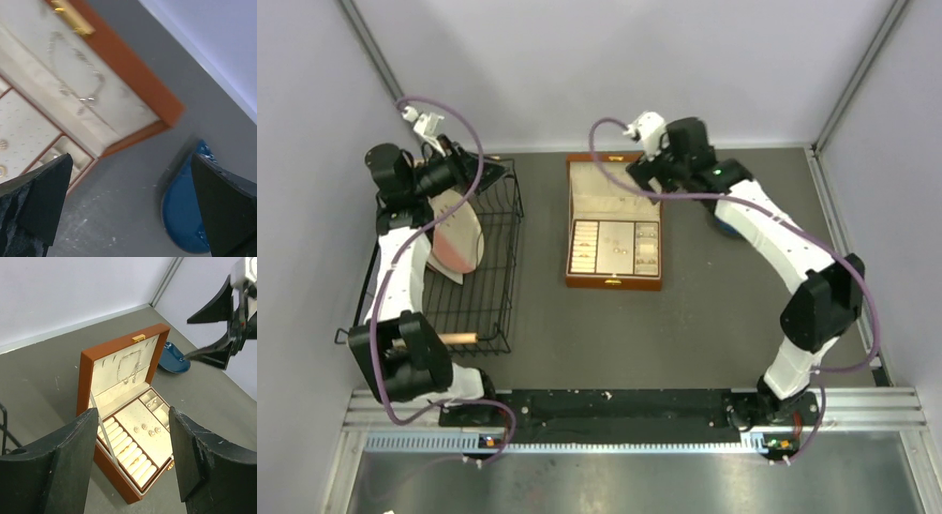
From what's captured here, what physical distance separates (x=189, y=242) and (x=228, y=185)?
0.369 metres

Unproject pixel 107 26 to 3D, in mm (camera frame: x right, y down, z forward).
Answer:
(-17, -82, 168)

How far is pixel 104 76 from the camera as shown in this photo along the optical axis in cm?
20.5

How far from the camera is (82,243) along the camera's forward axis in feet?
1.179

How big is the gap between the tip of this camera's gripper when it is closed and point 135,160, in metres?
0.253

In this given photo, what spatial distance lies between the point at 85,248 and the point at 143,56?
370 millimetres

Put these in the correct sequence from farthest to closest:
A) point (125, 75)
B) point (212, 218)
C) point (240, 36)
point (240, 36) → point (125, 75) → point (212, 218)

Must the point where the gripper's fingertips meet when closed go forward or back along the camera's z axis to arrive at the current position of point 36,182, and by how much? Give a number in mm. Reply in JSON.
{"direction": "back", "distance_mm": 54}

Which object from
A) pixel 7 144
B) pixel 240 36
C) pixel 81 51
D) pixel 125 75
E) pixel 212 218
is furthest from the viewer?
pixel 240 36

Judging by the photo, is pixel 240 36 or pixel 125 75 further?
pixel 240 36

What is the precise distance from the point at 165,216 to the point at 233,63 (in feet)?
1.143

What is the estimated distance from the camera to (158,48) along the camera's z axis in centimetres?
43.1

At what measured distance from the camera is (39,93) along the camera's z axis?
0.300 m

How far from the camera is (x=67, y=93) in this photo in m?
0.269

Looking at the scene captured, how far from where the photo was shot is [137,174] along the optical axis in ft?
1.305

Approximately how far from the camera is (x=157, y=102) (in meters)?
0.176

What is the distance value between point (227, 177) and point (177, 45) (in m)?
0.406

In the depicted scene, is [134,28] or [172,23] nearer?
[134,28]

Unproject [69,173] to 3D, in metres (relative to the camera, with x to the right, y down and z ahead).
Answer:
(-0.040, 0.031, 0.145)

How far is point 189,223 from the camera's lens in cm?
40.8

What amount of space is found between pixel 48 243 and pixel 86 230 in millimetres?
281

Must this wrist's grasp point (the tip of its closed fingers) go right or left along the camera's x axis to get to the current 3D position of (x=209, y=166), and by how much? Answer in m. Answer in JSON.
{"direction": "right", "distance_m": 0.043}

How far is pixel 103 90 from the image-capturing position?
0.732ft

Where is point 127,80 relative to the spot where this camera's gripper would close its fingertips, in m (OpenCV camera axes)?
(-0.003, -0.060, 0.019)

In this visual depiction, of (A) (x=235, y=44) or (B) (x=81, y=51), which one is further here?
(A) (x=235, y=44)

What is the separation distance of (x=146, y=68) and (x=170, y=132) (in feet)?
0.871

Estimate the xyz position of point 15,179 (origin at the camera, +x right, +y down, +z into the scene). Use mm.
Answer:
(-52, 24, 98)
